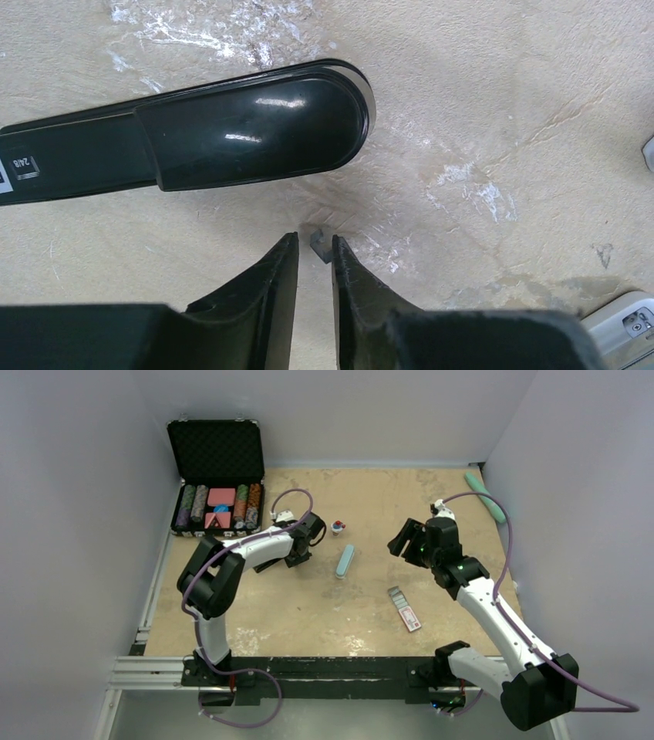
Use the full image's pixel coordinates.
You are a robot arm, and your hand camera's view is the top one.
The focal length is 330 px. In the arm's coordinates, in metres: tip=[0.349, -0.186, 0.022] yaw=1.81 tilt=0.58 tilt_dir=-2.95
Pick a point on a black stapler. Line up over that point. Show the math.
Black stapler: at (232, 139)
Going straight down, the gripper lands at: (314, 232)
Offset right in the picture ~ -0.021 m
Offset up in the picture ~ 0.052 m
Picture right, in the arm's axes = (cos(yaw), sin(yaw)) = (cos(1.81), sin(1.81)) = (-0.237, 0.972)
Picture up, in the arm's axes = (-sin(yaw), cos(yaw)) = (-0.972, -0.237)
Move = offset right * picture right + offset up * picture up = -0.021 * (-0.237, 0.972) + 0.052 * (-0.972, -0.237) = (-0.046, -0.033) m
Goal = tip + move = (0.349, -0.186) + (-0.046, -0.033) = (0.303, -0.219) m
Length of the move = sqrt((-0.046)**2 + (-0.033)**2) = 0.057 m
Lined up before moving (within 0.02 m)? 0.057 >= 0.02, so no
